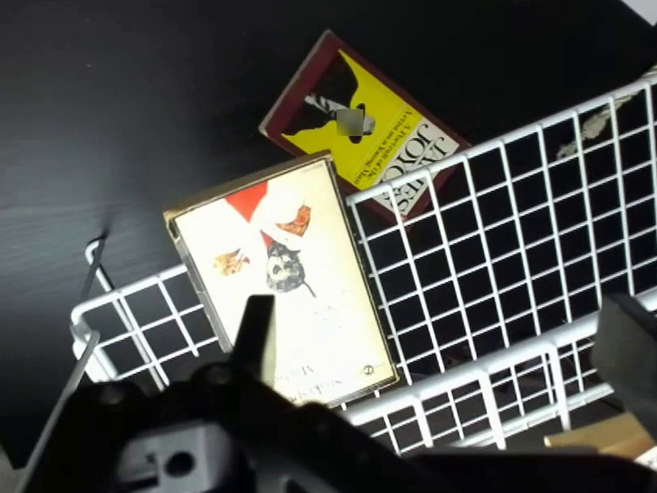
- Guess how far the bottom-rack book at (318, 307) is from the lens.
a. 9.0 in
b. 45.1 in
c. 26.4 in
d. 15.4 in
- d
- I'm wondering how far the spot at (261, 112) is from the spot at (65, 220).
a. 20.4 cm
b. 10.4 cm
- a
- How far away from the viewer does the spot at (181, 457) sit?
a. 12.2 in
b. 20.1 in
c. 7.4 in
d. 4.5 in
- d
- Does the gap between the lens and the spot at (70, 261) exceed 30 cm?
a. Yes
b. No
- a
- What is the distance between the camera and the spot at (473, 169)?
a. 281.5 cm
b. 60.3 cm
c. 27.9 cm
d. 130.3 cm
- b
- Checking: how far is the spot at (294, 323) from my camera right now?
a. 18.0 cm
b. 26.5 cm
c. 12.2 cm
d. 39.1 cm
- d
